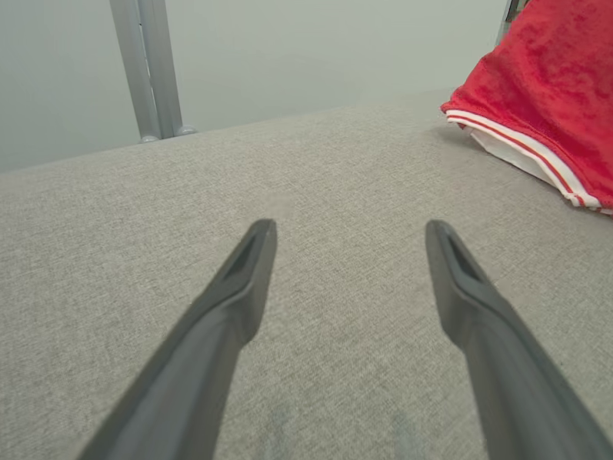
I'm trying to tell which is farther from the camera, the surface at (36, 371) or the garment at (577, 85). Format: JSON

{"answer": "garment at (577, 85)"}

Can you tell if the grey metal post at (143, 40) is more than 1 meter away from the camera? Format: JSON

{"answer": false}

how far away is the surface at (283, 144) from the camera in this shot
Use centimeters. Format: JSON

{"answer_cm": 34.9}

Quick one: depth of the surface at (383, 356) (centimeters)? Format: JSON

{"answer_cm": 17.2}

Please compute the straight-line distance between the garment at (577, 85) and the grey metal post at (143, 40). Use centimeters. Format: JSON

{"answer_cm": 58.7}

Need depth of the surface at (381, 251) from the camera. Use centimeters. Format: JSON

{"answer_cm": 22.5}

